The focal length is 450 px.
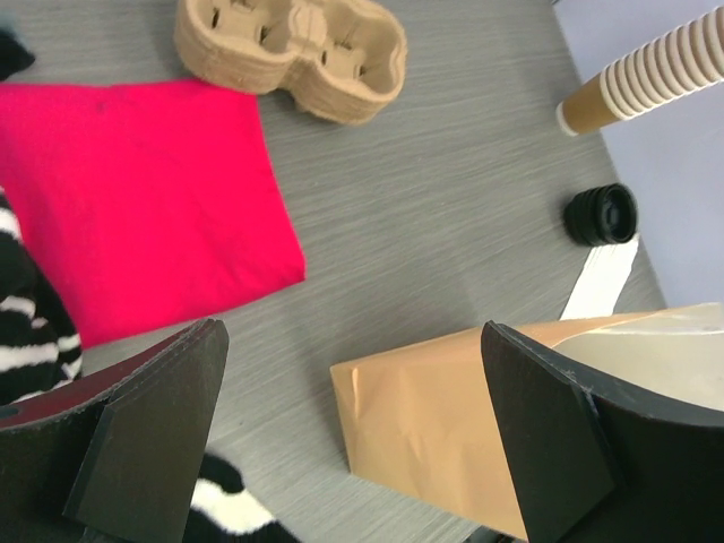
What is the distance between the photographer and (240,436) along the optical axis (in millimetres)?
407

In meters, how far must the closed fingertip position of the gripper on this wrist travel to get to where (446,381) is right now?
0.174

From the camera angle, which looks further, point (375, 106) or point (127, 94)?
point (375, 106)

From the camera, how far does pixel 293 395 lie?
43.8cm

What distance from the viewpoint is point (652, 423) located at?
6.3cm

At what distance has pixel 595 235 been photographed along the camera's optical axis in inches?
25.76

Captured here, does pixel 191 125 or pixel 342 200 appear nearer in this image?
pixel 191 125

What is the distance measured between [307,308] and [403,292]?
0.400 feet

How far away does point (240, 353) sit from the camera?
0.421 meters

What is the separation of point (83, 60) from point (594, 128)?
70.0 cm

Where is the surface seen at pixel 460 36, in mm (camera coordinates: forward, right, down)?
(654, 145, -352)

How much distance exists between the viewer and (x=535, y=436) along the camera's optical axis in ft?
0.343

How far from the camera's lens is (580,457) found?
8.4cm

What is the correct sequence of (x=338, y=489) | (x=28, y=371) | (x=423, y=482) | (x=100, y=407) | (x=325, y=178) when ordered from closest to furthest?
(x=100, y=407), (x=28, y=371), (x=423, y=482), (x=338, y=489), (x=325, y=178)

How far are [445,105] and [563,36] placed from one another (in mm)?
357

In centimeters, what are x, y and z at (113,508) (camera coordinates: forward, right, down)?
(8.1, -4.6, 4.3)

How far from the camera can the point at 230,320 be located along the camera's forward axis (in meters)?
0.422

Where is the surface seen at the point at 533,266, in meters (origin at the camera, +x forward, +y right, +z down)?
(0.637, 0.245, -0.011)

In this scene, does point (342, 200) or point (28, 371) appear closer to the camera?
point (28, 371)

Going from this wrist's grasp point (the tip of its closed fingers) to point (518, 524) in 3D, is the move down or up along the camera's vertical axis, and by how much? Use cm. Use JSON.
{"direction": "down", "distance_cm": 13.5}

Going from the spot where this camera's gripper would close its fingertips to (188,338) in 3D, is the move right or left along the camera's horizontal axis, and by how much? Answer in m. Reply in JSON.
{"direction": "left", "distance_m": 0.044}

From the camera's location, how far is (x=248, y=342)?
426mm

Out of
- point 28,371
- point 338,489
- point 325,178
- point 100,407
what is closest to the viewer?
point 100,407

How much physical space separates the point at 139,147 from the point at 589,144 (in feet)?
2.320

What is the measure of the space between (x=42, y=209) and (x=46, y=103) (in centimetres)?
8.9

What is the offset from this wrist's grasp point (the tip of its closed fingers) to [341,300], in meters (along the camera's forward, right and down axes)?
(0.333, -0.020, 0.010)

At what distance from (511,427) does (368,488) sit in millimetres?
384
